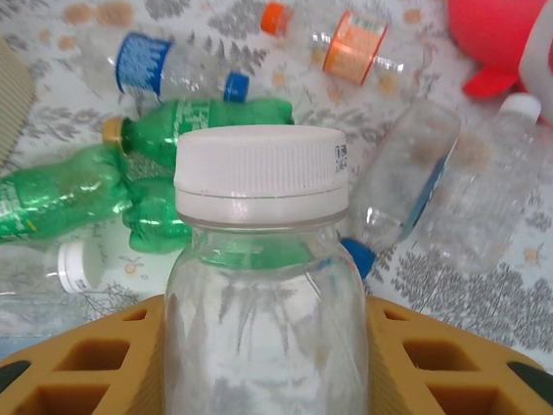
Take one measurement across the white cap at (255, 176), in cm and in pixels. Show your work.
Real span ~ 3.8 cm
Endpoints: (174, 176), (346, 176)
Span in pixels = 346 - 174 = 172 px
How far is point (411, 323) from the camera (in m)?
0.077
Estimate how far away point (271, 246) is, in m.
0.076
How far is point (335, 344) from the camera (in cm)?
7.4
